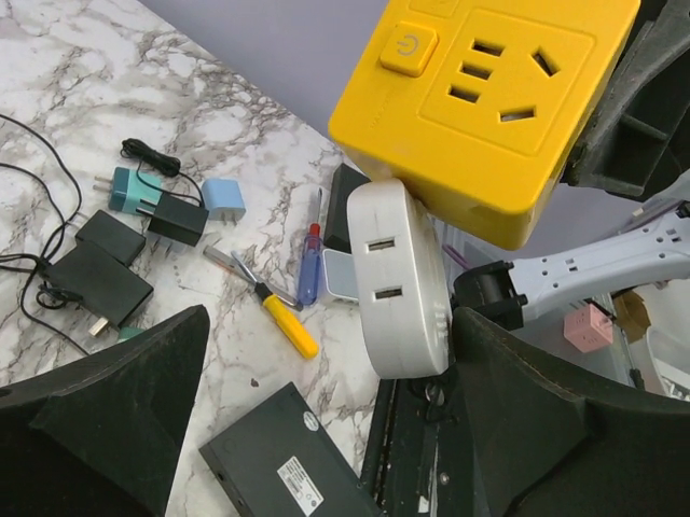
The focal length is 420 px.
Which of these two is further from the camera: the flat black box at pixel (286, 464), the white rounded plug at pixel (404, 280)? flat black box
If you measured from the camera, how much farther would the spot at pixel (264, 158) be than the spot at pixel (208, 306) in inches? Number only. 6.8
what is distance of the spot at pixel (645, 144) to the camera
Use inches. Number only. 6.6
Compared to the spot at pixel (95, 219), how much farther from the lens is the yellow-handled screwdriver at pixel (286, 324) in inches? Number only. 3.0
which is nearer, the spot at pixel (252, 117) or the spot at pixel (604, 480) spot at pixel (604, 480)
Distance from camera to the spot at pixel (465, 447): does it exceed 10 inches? Yep
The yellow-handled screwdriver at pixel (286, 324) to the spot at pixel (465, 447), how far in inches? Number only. 10.8
